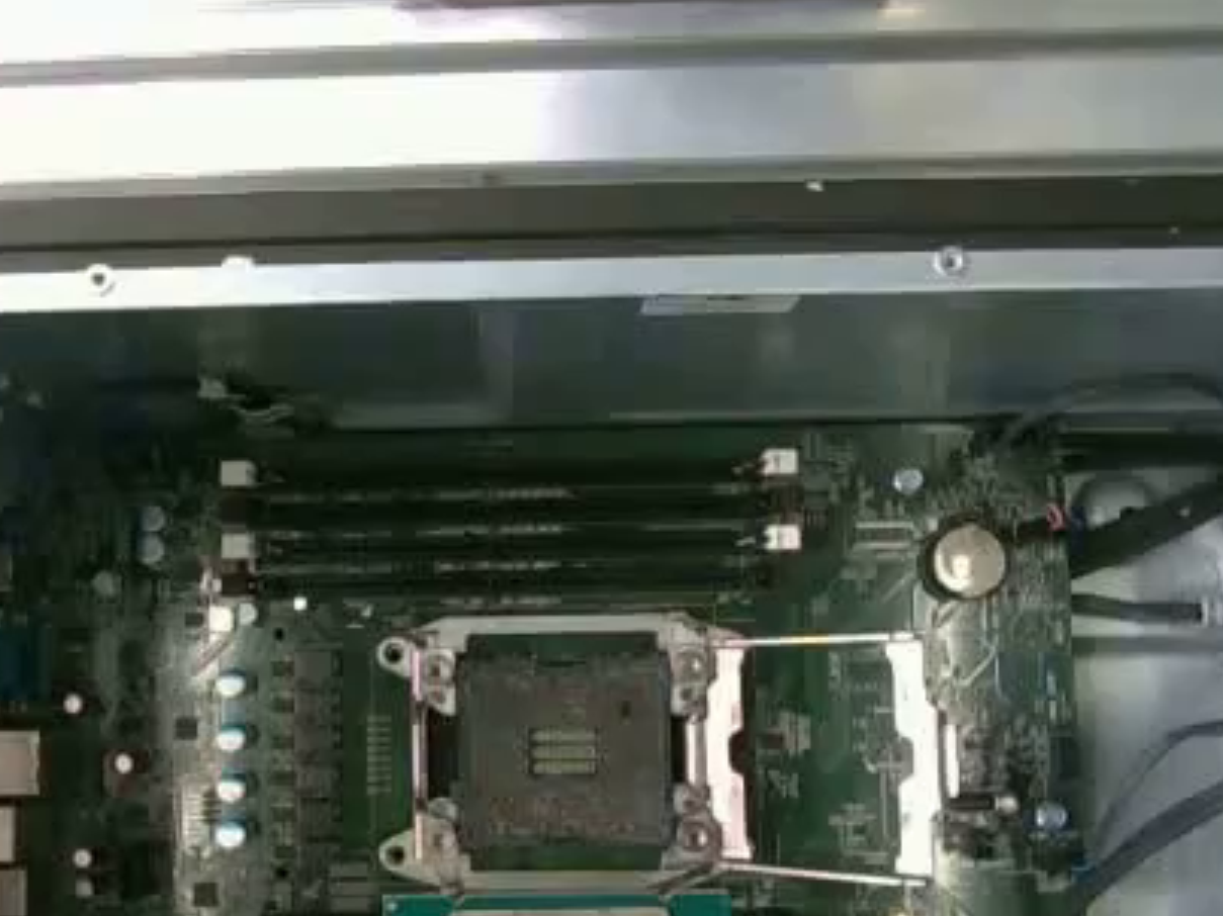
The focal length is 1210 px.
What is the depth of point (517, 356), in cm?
27.4
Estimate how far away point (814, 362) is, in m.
0.281
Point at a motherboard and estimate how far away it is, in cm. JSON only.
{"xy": [329, 674], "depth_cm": 33.8}
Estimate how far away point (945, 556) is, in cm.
33.3
